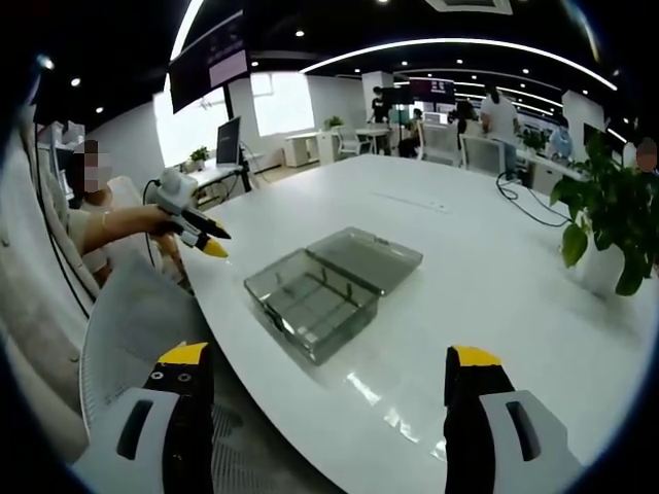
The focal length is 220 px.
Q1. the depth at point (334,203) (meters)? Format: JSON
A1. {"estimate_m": 0.63}

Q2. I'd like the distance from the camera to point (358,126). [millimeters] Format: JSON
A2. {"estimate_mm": 5569}

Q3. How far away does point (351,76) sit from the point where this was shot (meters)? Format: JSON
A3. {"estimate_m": 4.69}

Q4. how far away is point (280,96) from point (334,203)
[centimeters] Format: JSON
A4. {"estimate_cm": 516}

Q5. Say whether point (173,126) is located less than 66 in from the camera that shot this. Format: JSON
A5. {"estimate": false}

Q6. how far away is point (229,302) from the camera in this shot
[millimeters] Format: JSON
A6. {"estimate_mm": 333}

